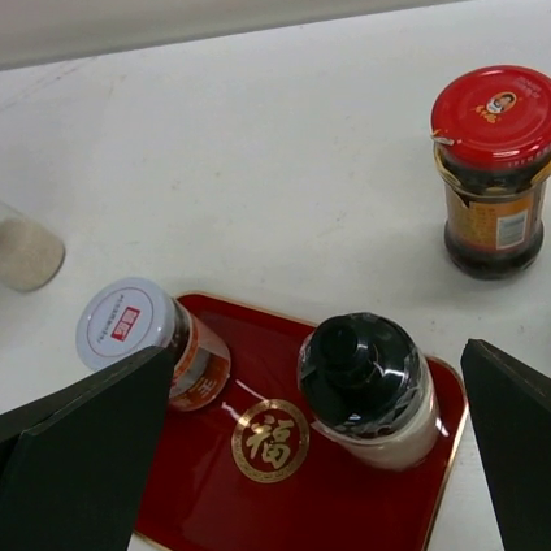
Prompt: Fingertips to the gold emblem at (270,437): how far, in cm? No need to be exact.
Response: 22 cm

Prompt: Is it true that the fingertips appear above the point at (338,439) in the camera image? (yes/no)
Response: Yes

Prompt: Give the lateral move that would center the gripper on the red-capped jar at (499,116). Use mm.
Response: Right 89 mm

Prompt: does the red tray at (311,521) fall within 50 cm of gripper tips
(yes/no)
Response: Yes

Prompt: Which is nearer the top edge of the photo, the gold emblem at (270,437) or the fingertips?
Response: The fingertips

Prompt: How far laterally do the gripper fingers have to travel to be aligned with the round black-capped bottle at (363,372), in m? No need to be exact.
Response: Right 0.02 m

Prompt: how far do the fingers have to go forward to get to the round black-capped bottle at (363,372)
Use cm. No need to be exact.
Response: 3 cm

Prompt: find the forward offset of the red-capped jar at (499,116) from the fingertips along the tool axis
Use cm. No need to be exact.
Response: 15 cm

